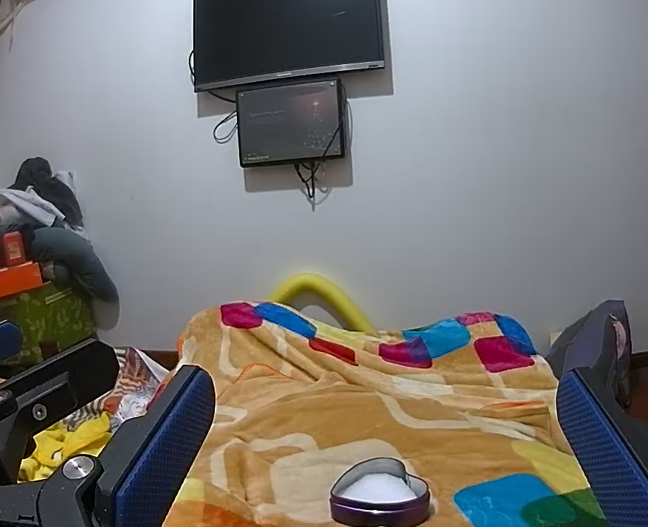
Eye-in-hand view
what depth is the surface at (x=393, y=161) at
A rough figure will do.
1.63 m.
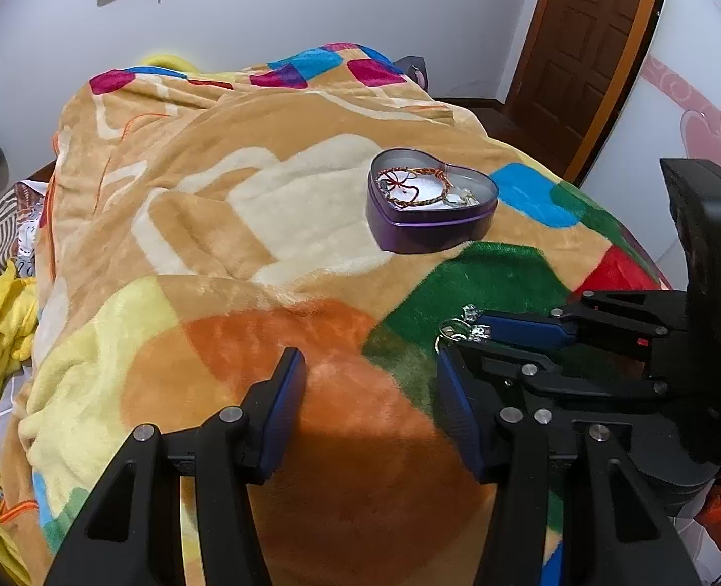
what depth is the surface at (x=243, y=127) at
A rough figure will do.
0.26 m.
